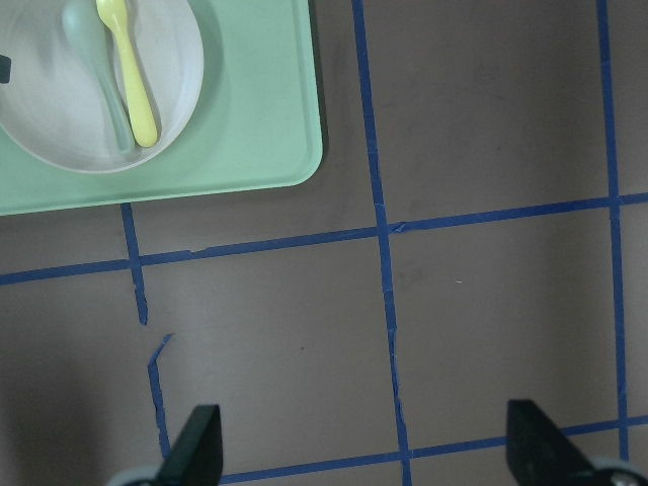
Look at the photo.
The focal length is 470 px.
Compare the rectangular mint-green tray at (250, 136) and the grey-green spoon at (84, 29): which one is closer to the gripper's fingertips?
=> The rectangular mint-green tray
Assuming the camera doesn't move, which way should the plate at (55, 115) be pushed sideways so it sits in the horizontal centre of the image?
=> Right
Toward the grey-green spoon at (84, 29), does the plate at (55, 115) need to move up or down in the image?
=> Up
